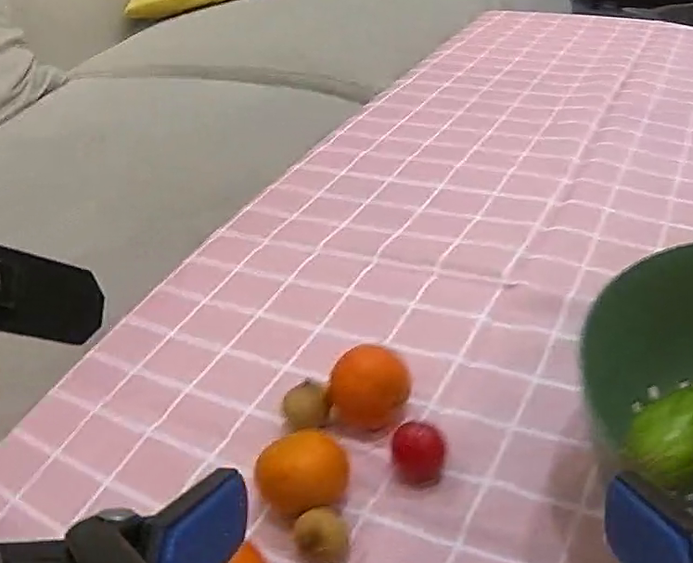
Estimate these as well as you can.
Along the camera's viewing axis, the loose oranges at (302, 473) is 30.1 cm out.
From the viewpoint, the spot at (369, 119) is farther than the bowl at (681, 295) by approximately 38.8 cm.
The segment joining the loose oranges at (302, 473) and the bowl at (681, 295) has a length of 20.5 cm.
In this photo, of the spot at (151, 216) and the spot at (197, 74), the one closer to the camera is the spot at (151, 216).
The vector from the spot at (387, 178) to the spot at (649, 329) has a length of 31.3 cm.
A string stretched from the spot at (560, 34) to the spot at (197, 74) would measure 51.9 cm.
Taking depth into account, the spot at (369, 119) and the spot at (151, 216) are 24.8 cm apart.
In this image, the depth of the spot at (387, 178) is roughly 59.0 cm.
